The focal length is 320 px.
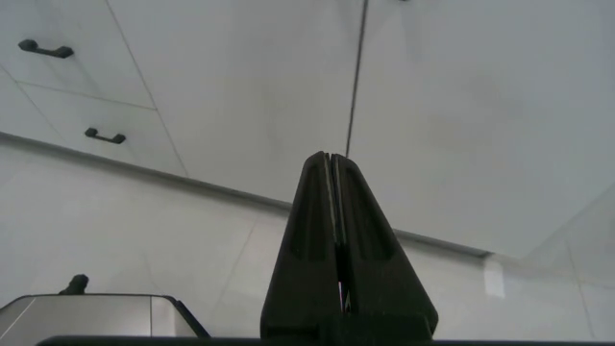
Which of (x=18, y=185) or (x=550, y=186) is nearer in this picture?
(x=550, y=186)

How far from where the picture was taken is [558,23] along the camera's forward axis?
323 mm

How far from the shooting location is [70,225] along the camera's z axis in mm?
764

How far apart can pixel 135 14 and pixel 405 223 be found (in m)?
0.596

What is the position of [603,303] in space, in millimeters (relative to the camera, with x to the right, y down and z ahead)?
(611, 268, 640)

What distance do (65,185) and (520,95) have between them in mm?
1029

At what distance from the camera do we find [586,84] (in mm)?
360

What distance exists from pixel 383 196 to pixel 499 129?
0.765ft

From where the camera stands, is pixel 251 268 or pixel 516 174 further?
pixel 251 268

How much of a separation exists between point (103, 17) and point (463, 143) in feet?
1.869

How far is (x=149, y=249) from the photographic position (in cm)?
72.1

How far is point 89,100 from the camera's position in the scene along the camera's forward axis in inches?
24.57

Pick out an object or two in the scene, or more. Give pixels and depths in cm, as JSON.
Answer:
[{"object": "cabinet doors", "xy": [452, 106], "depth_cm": 42.4}]

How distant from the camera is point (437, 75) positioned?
1.308ft

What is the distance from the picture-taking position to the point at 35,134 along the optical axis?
792 millimetres

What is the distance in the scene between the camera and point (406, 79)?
0.413 m

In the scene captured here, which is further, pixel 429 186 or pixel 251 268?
pixel 251 268

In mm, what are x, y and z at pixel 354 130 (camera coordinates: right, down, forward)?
(76, -67, 501)
